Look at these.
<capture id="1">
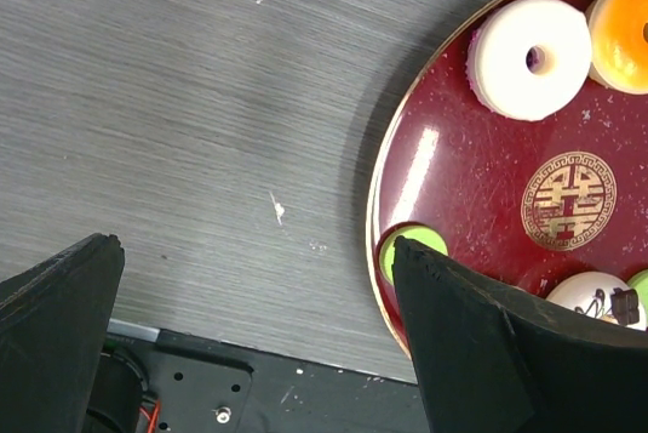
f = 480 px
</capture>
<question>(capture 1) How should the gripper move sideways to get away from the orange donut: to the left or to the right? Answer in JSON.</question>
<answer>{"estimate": "left"}</answer>
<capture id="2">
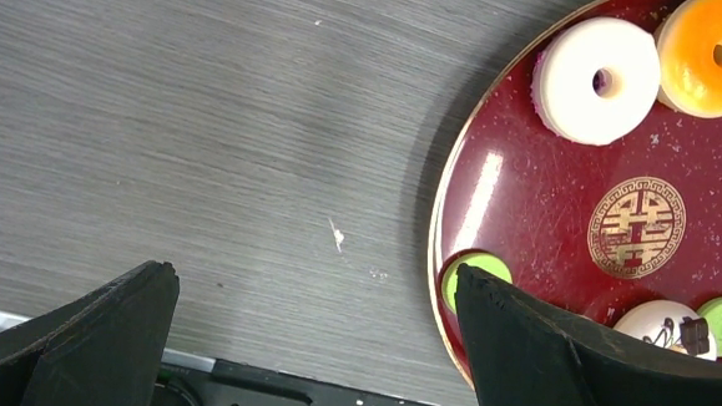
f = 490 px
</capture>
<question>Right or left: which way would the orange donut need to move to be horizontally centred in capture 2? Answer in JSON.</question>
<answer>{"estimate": "left"}</answer>
